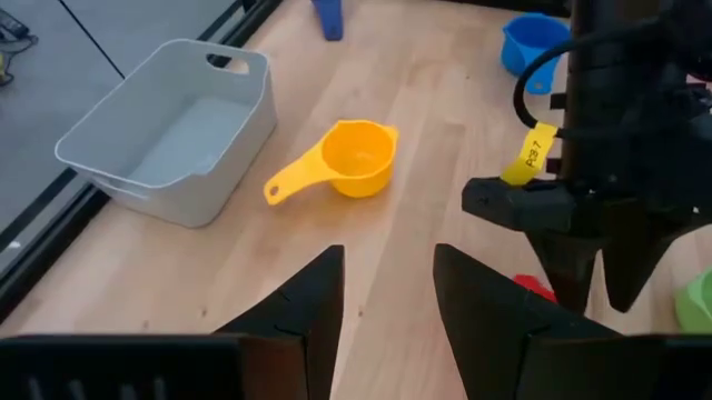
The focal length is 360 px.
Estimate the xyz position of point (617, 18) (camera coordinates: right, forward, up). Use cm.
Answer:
(12.5, 17.2, 9.0)

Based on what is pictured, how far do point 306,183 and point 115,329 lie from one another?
0.695 ft

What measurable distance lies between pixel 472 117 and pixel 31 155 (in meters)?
2.026

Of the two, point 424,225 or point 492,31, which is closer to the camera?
point 424,225

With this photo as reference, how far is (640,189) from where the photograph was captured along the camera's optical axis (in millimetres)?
195

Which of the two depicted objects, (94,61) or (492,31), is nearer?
(492,31)

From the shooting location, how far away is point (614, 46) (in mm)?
184

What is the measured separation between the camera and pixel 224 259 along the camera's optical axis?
347 millimetres

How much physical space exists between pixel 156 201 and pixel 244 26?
348 millimetres

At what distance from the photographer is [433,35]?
21.56 inches

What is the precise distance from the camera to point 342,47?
537 mm

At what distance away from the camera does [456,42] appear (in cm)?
53.4

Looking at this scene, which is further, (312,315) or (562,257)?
(562,257)

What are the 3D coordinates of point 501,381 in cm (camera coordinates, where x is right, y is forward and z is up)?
(2.7, 6.8, -3.4)

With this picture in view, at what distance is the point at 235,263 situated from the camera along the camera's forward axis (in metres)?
0.345

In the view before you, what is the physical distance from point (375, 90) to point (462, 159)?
156 mm

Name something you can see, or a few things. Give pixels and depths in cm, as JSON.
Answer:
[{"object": "yellow cup", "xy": [354, 162], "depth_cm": 40.1}]

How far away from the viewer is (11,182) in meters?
1.541
